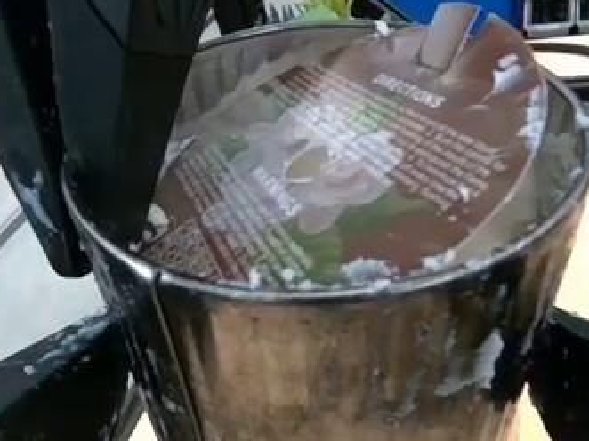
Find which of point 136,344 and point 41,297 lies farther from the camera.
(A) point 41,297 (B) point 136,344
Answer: A
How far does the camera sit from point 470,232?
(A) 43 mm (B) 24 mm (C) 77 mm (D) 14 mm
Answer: C
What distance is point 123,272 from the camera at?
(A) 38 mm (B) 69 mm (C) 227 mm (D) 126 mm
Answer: B
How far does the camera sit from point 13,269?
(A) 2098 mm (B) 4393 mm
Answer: A
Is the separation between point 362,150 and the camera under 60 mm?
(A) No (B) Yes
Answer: A
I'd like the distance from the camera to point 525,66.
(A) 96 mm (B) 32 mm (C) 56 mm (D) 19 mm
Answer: A
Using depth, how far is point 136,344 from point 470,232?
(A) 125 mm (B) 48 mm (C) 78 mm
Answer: B
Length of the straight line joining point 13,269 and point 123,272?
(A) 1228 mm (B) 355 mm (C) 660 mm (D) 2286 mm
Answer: D
